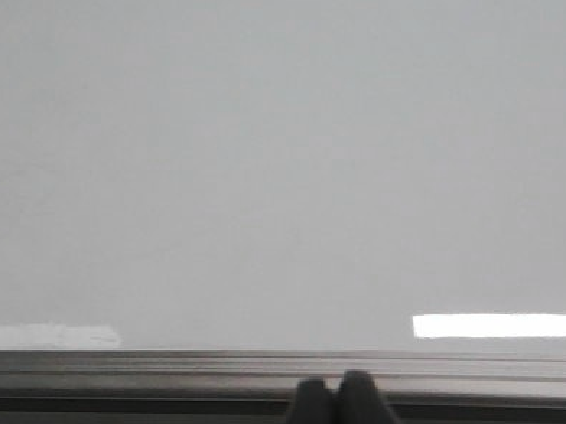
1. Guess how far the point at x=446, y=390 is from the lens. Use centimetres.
28.7 centimeters.
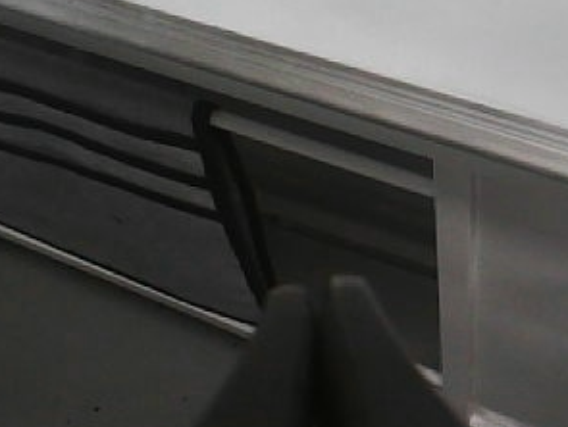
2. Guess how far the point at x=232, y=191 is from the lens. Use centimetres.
58.8 centimeters.
